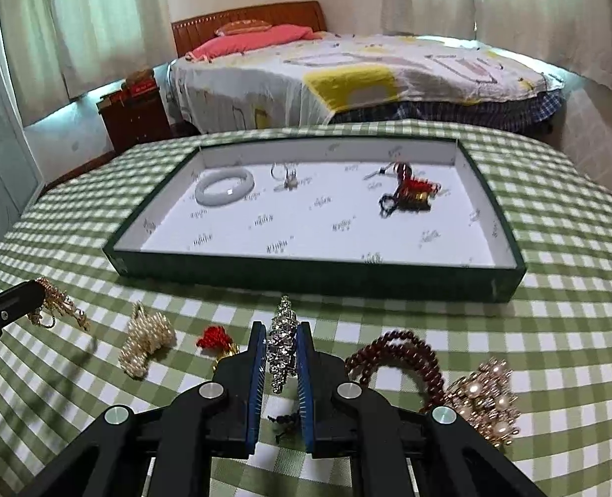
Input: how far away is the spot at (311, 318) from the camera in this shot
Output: ~7.8 in
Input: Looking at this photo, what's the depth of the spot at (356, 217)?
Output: ~10.8 in
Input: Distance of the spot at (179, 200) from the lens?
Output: ~13.2 in
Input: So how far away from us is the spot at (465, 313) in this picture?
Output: ~7.3 in
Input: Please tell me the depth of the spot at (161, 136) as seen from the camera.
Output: ~76.5 in
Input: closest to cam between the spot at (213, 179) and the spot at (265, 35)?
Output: The spot at (213, 179)
